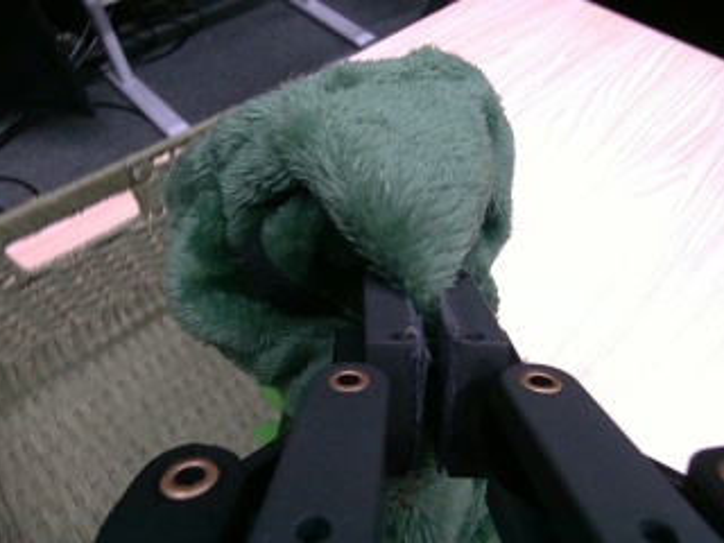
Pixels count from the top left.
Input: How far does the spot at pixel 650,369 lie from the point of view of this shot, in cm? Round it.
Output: 35 cm
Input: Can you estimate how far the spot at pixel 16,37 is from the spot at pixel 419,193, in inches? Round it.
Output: 57 in
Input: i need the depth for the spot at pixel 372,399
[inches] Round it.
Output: 3 in
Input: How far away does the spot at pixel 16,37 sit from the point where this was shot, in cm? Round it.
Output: 117 cm
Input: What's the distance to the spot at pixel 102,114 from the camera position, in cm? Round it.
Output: 157 cm
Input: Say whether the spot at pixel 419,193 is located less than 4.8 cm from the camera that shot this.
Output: no
